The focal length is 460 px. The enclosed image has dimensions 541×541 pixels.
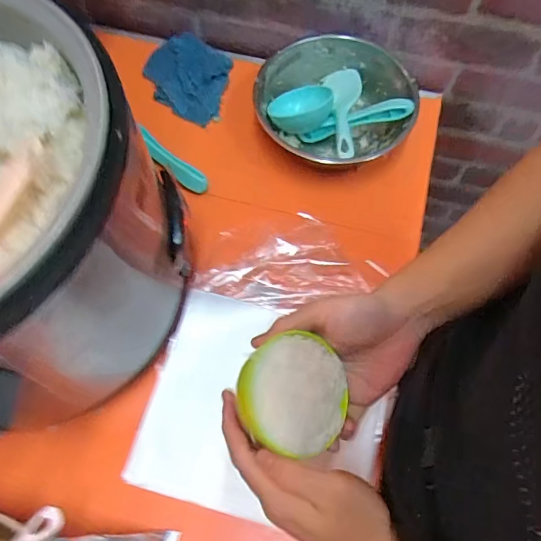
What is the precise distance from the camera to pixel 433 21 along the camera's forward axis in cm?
67.4

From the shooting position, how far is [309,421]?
1.091 ft

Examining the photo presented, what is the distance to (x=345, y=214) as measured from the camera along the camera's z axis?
67.7cm

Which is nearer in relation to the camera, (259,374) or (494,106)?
(259,374)

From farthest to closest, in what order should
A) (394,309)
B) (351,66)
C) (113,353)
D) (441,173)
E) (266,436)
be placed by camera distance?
(441,173)
(351,66)
(113,353)
(394,309)
(266,436)

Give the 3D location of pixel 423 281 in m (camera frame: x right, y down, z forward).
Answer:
(0.123, 0.009, 0.371)

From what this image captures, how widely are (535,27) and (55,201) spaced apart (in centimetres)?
67.8

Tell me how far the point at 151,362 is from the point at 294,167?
0.35m

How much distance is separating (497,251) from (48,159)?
14.02 inches

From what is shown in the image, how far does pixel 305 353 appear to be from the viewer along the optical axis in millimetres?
350

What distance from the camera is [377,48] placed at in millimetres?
705

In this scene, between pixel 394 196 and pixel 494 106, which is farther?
pixel 494 106

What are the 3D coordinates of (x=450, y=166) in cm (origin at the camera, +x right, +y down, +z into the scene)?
(36.6, -21.0, 93.5)

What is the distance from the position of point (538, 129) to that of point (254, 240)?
52.8 centimetres

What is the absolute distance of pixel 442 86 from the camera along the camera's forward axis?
776mm

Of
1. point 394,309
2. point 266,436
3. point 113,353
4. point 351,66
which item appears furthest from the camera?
point 351,66

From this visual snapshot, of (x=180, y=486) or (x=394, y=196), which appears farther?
(x=394, y=196)

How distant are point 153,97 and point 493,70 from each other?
547 millimetres

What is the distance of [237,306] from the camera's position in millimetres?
613

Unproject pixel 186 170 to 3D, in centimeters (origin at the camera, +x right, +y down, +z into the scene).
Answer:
(-12.4, -14.7, 67.8)

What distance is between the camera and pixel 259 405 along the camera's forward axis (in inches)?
12.46

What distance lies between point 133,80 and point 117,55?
77mm

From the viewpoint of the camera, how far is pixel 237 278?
0.62 meters
